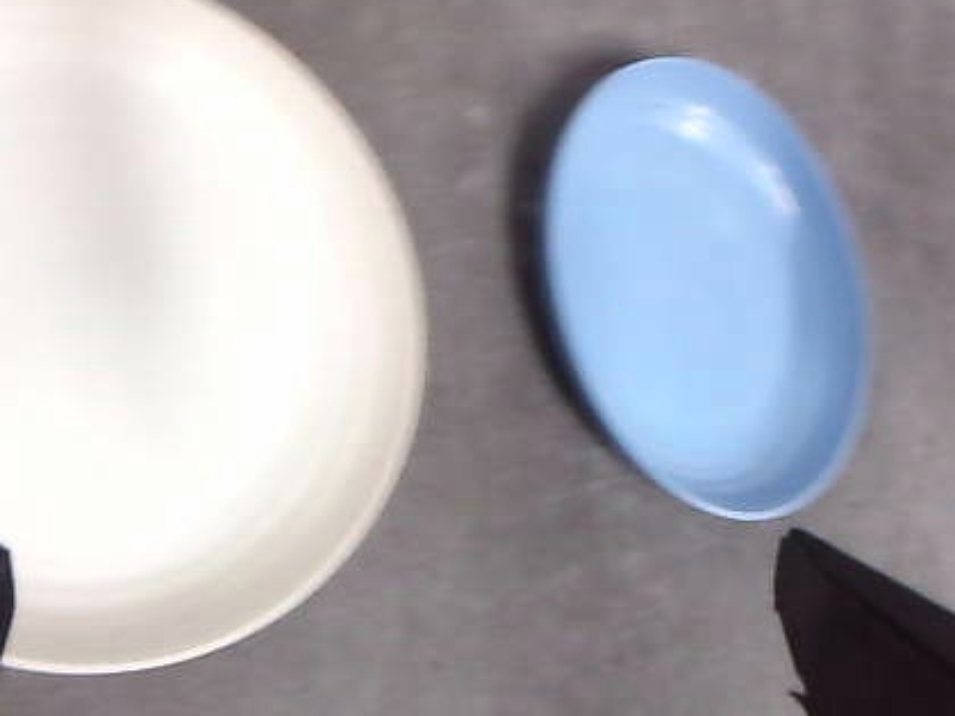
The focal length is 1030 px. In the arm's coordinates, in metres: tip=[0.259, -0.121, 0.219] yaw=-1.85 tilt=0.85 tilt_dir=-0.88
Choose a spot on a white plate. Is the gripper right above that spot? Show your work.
White plate: pixel (53, 305)
Spot straight below the gripper: (11, 614)
Gap right in the image ≈ 0.001 m
Gap up in the image ≈ 0.088 m
Image right, in the arm's axes = (cos(yaw), sin(yaw)) = (cos(-1.85), sin(-1.85)) = (-0.276, -0.961)
Image up, in the arm's axes = (-sin(yaw), cos(yaw)) = (0.961, -0.276)
Move = gap right × image right + gap up × image up = 0.001 × (-0.276, -0.961) + 0.088 × (0.961, -0.276) = (0.084, -0.025) m
New position = tip + move = (0.259, -0.121) + (0.084, -0.025) = (0.343, -0.146) m
Length of the move = √(0.084² + (-0.025)²) = 0.088 m
Lined up (within 0.02 m)? 0.088 ≥ 0.02, so no
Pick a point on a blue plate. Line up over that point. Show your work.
Blue plate: pixel (706, 292)
Spot straight below the gripper: (11, 614)
Gap right in the image ≈ 0.284 m
Gap up in the image ≈ 0.142 m
Image right, in the arm's axes = (cos(yaw), sin(yaw)) = (cos(-1.85), sin(-1.85)) = (-0.276, -0.961)
Image up, in the arm's axes = (-sin(yaw), cos(yaw)) = (0.961, -0.276)
Move = gap right × image right + gap up × image up = 0.284 × (-0.276, -0.961) + 0.142 × (0.961, -0.276) = (0.058, -0.312) m
New position = tip + move = (0.259, -0.121) + (0.058, -0.312) = (0.317, -0.433) m
Length of the move = √(0.058² + (-0.312)²) = 0.317 m
Lined up before moving (within 0.02 m)? 0.317 ≥ 0.02, so no
